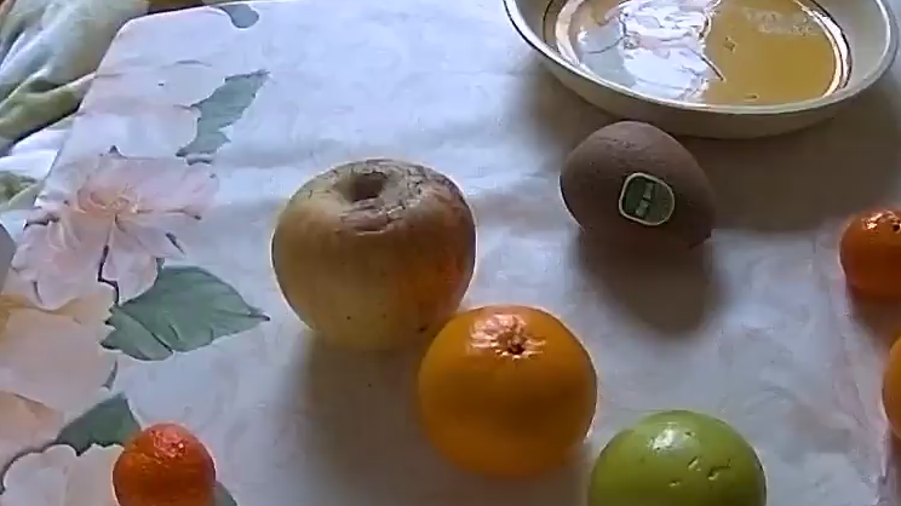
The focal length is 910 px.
Do you know how wide the kiwi is? No need to be exact.
=> 59 mm
I'm wondering how far the green fruit at (675, 500) is from the kiwi at (635, 183). No need to be exact.
=> 135 mm
Distance of the green fruit at (675, 500) from the lens? No need to be exact.
=> 243 mm
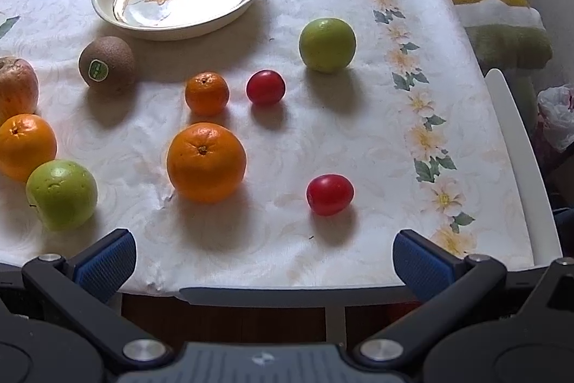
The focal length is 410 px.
Do you know how wide the red tomato at (330, 192) is? No need to be exact.
=> 33 mm
I'm wondering how far the kiwi at (107, 64) is from the red tomato at (330, 192). No need to be exact.
=> 216 mm
Distance of the kiwi from the lens? No need to be exact.
=> 333 mm
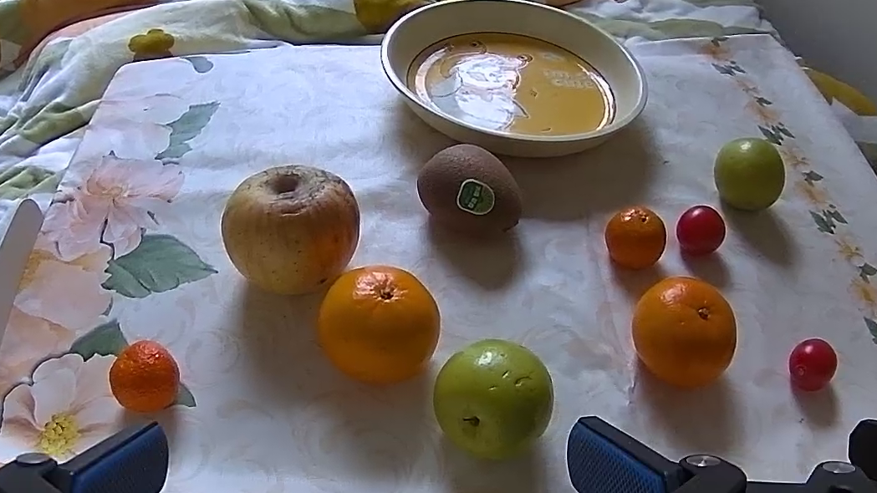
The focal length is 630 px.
Do you know how wide the green fruit at (494, 391) is? No need to be exact.
=> 51 mm
I'm wondering how far the green fruit at (494, 391) is from the cream bowl at (439, 21). No need to be exact.
=> 348 mm
Distance of the green fruit at (494, 391) from the lens? No need to be exact.
=> 250 mm
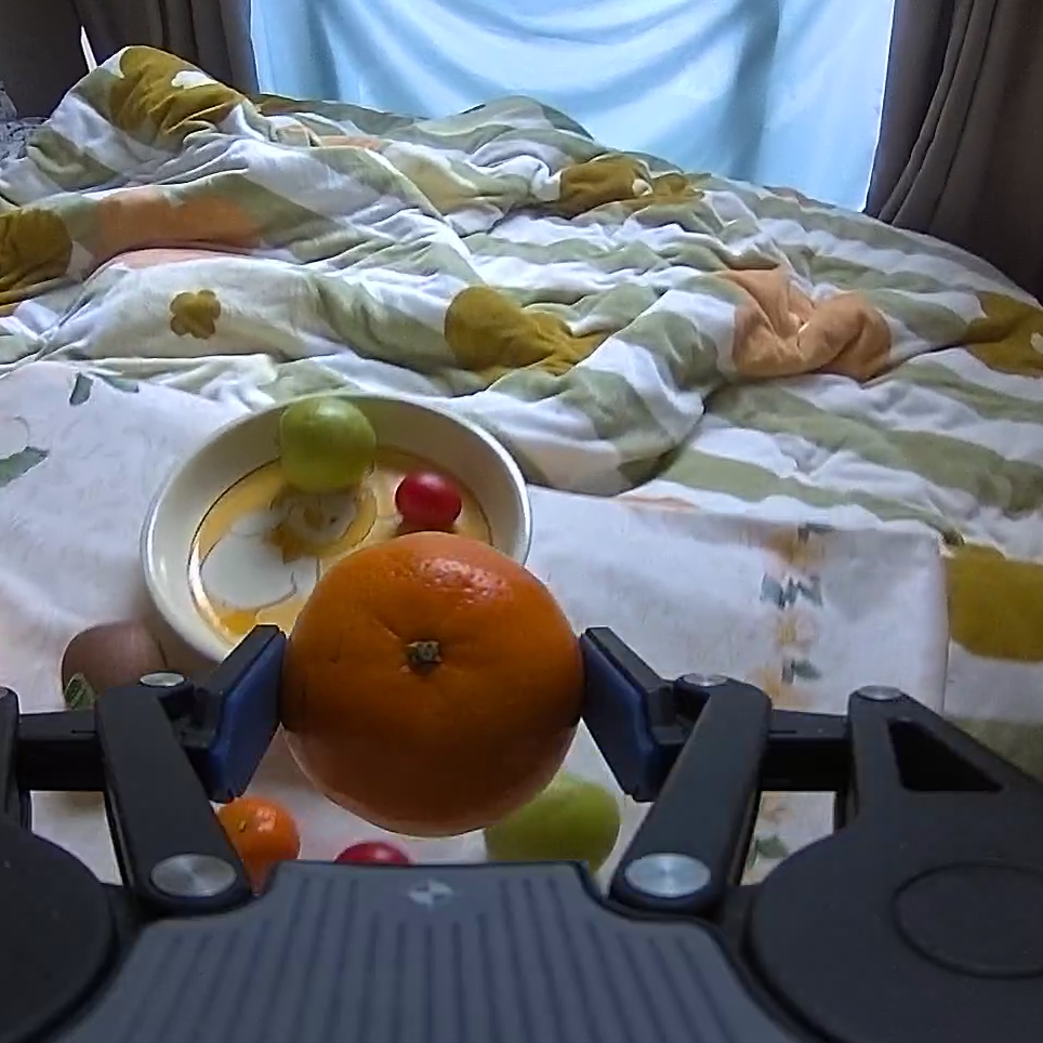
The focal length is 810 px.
Do you know how wide the green apple at (322, 433) is? No need to be exact.
=> 52 mm
I'm wondering how far the striped quilt at (660, 334) is from the orange at (431, 662). No need to be exact.
=> 734 mm
Distance of the green apple at (322, 433) from the lens? No need to be exact.
=> 427 mm
